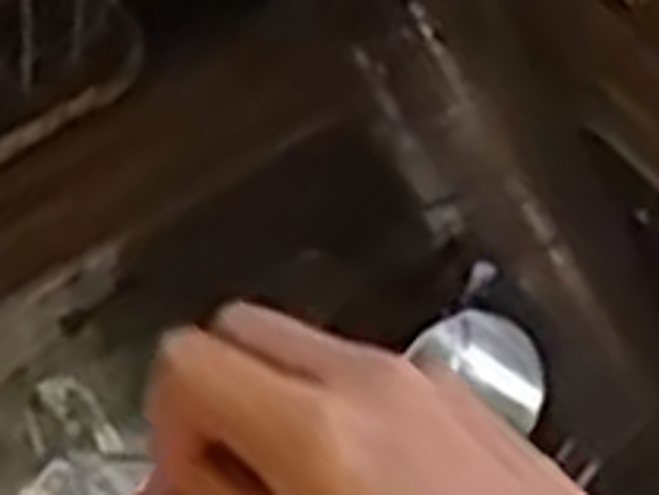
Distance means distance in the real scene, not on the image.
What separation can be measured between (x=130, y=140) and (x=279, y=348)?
0.965ft

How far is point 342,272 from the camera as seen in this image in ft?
2.567

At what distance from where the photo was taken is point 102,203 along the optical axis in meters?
0.759

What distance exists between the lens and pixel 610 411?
747mm

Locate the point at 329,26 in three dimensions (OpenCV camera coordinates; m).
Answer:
(0.000, -0.091, 0.796)

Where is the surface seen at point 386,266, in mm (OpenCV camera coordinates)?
(23, 8, 783)

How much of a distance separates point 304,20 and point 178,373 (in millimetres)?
339

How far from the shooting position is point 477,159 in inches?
29.53

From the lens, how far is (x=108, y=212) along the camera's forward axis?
759 mm

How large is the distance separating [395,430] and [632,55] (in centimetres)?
35.3

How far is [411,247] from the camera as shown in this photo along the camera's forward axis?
2.560 ft

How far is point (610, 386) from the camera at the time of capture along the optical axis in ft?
2.455

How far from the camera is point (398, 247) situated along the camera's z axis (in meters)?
0.781

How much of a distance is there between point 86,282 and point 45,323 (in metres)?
0.022

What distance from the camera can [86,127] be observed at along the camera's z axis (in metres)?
0.763

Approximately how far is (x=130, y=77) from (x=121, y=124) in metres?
0.019

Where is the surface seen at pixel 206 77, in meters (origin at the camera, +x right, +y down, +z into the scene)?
(-0.049, -0.069, 0.786)
